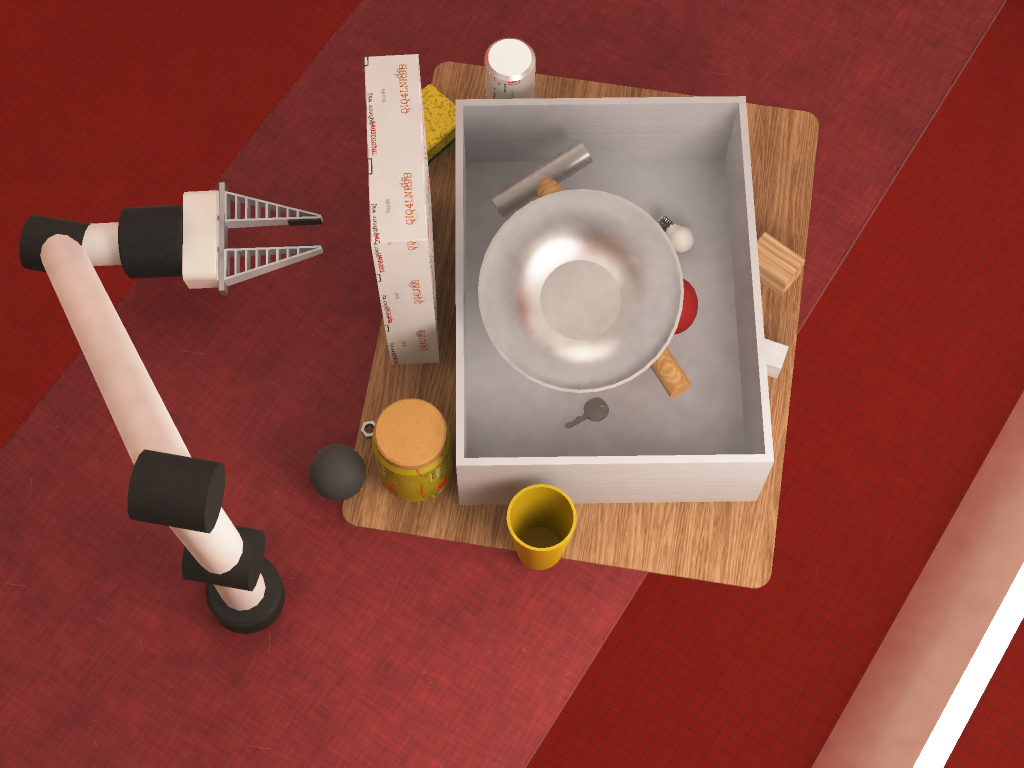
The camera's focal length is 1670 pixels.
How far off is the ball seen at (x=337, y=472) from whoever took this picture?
About 1.64 m

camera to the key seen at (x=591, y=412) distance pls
About 1.72 m

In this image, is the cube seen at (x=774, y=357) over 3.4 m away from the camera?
No

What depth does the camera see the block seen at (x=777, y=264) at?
About 1.75 m

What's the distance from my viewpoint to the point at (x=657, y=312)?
About 1.63 m

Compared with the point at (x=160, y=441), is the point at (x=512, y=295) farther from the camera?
Yes

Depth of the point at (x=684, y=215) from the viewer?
About 1.80 m

